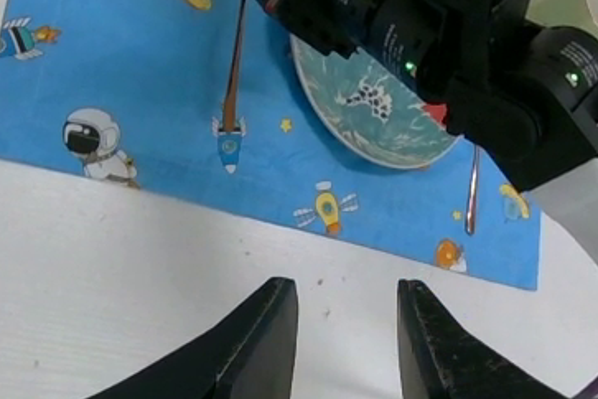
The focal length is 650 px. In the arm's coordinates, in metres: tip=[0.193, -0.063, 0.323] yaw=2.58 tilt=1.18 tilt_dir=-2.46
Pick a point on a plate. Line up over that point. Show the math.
Plate: at (361, 103)
Going straight down, the gripper lands at: (40, 316)
Offset right in the image ≈ 0.245 m
Offset up in the image ≈ 0.191 m
Image right, in the arm's axes = (cos(yaw), sin(yaw)) = (cos(2.58), sin(2.58)) = (-0.846, 0.533)
Image up, in the arm's axes = (-sin(yaw), cos(yaw)) = (-0.533, -0.846)
Move = offset right × image right + offset up × image up = 0.245 × (-0.846, 0.533) + 0.191 × (-0.533, -0.846) = (-0.309, -0.031) m
Target = tip + move = (0.193, -0.063) + (-0.309, -0.031) = (-0.116, -0.094) m
Length of the move = √((-0.309)² + (-0.031)²) = 0.311 m
Lined up before moving (within 0.02 m)? 0.311 ≥ 0.02, so no
